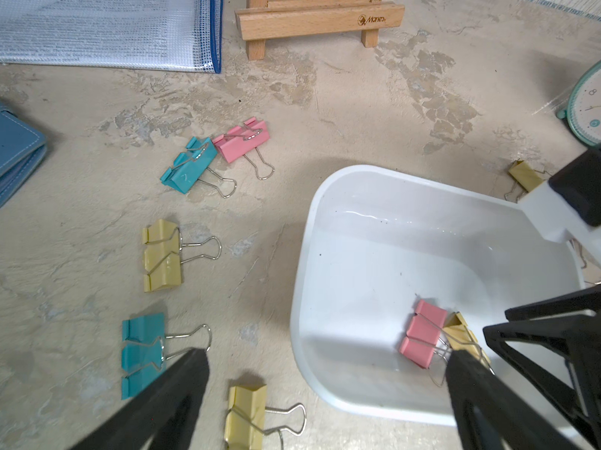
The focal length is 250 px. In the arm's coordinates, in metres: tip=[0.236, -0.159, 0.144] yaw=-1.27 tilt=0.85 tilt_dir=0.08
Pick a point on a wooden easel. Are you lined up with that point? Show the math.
Wooden easel: at (320, 20)
Where the gripper would land if lowered vertically: (307, 344)
Offset right in the picture ~ 0.007 m
Offset up in the picture ~ 0.277 m
Picture right, in the arm's axes = (cos(yaw), sin(yaw)) = (cos(-1.27), sin(-1.27)) = (0.296, -0.955)
Picture up, in the arm's axes = (-sin(yaw), cos(yaw)) = (0.955, 0.296)
Move = offset right * picture right + offset up * picture up = 0.007 * (0.296, -0.955) + 0.277 * (0.955, 0.296) = (0.267, 0.075) m
Target = tip + move = (0.236, -0.159) + (0.267, 0.075) = (0.503, -0.084) m
Distance to move = sqrt(0.267**2 + 0.075**2) = 0.277 m
Lined up (within 0.02 m)? 0.277 >= 0.02, so no
